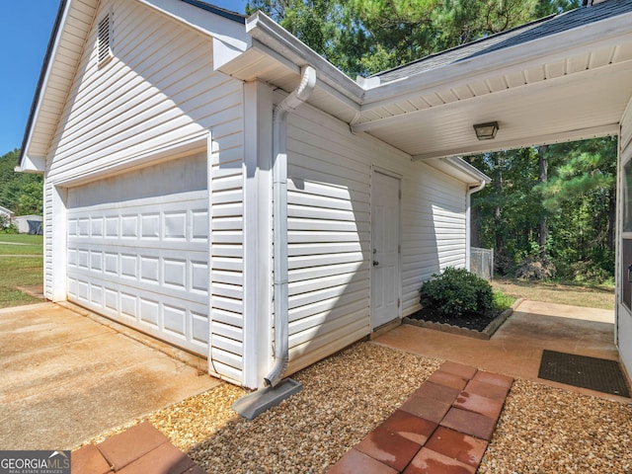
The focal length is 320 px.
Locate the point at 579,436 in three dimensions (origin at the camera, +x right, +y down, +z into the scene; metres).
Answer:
(1.74, 1.32, 2.15)

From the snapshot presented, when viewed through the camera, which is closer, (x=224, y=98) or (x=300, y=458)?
(x=300, y=458)

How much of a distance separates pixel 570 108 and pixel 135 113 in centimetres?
484

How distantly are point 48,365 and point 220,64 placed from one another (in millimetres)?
3345

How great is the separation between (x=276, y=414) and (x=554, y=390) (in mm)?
2386

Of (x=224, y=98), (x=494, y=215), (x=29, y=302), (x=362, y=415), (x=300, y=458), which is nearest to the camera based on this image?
(x=300, y=458)

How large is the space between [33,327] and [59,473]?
3.66 metres

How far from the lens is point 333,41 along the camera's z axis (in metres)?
12.2

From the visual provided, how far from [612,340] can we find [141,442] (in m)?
5.29

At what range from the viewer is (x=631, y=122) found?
9.86ft

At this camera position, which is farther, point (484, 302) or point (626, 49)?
point (484, 302)

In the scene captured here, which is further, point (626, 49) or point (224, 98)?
point (224, 98)

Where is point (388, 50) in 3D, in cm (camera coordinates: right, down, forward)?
(264, -677, 1181)

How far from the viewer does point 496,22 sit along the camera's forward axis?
367 inches

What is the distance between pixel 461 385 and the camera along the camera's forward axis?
2.89m

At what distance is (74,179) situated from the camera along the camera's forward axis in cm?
543

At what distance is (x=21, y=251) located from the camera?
53.9 feet

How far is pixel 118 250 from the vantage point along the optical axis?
4660mm

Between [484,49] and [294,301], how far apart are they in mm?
2616

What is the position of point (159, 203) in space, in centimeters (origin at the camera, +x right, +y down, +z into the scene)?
(-190, -40, 394)

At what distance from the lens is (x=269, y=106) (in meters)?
2.75

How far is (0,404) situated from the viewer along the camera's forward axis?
8.38 ft

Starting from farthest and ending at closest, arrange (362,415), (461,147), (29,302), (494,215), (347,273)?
(494,215), (29,302), (461,147), (347,273), (362,415)
